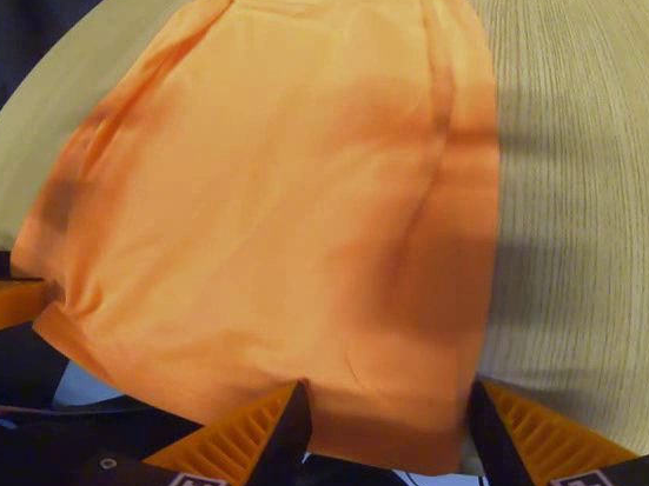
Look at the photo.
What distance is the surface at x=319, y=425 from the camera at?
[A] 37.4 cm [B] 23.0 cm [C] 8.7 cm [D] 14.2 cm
[D] 14.2 cm
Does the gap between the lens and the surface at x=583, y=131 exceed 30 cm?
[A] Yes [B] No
[B] No
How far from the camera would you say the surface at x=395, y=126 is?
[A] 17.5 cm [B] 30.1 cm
[A] 17.5 cm
